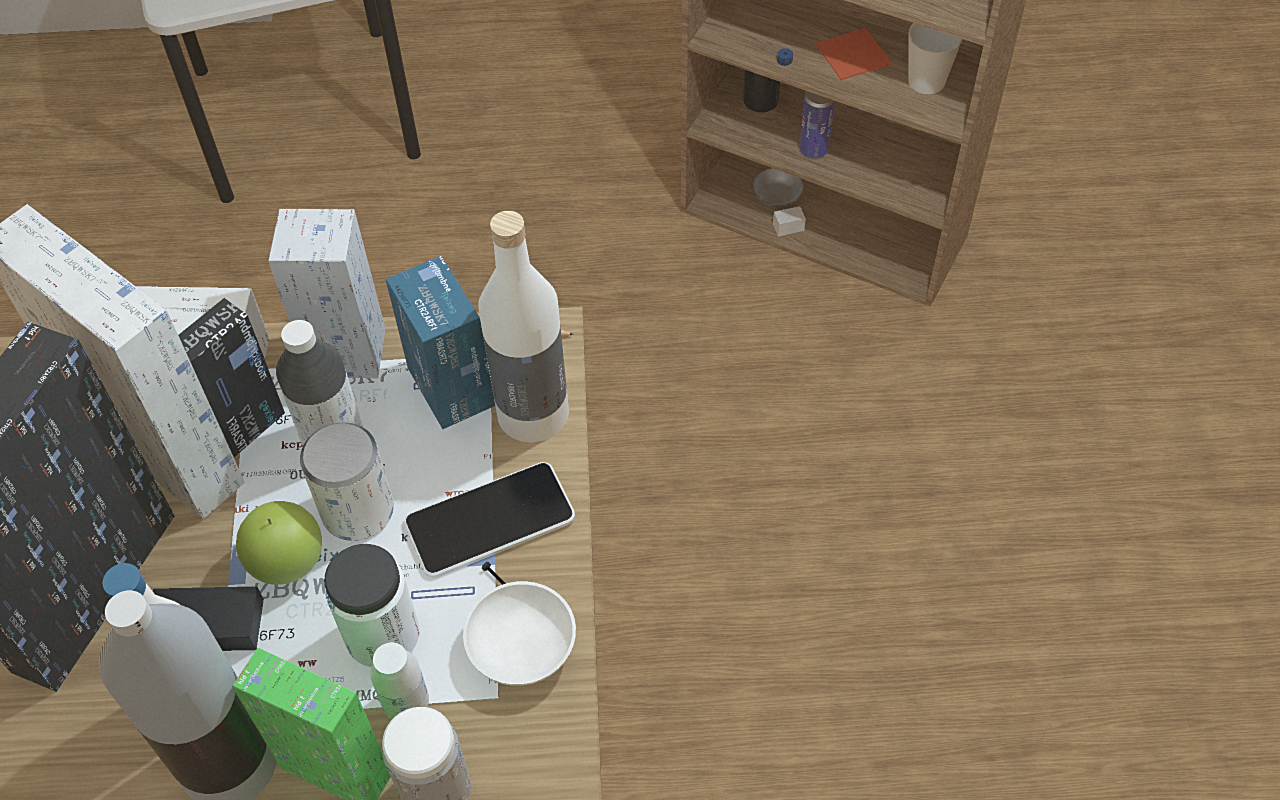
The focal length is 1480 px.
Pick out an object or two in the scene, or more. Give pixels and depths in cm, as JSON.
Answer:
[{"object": "box", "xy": [441, 341], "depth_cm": 144.8}]

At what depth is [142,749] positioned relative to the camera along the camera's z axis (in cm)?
136.8

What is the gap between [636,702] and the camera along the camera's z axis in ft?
7.655

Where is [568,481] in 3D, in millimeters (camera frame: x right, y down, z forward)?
(-73, 84, 1525)

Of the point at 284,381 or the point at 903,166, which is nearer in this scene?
the point at 284,381

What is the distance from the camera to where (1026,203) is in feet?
9.548

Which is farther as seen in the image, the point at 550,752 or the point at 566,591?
the point at 566,591

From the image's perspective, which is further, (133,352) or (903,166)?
(903,166)

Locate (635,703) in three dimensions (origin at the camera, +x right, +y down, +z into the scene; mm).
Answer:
(-7, 477, 2332)

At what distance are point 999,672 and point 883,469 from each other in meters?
0.408

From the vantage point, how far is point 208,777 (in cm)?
126.9

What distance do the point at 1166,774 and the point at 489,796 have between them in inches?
52.13

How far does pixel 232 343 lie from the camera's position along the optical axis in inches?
56.74

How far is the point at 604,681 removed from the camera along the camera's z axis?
2354 mm

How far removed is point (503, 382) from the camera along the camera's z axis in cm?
147.3

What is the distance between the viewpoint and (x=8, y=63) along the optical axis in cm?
318.9

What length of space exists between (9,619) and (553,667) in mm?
482

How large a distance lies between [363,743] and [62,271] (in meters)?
0.495
